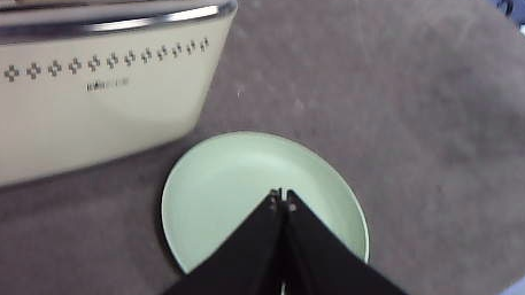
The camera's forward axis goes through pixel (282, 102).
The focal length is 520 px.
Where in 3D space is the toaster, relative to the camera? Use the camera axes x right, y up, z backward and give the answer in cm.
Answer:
(-17.6, 0.8, -36.2)
